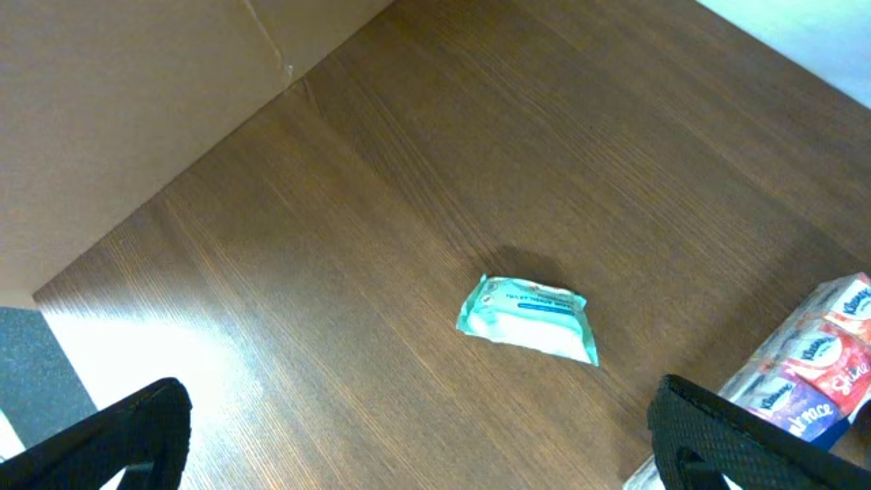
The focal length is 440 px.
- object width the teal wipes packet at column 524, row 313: 6 centimetres.
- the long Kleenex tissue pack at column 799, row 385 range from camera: 34 centimetres.
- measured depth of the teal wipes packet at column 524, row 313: 39 centimetres.
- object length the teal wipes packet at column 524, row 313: 11 centimetres.
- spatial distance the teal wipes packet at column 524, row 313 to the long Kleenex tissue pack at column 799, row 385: 22 centimetres.
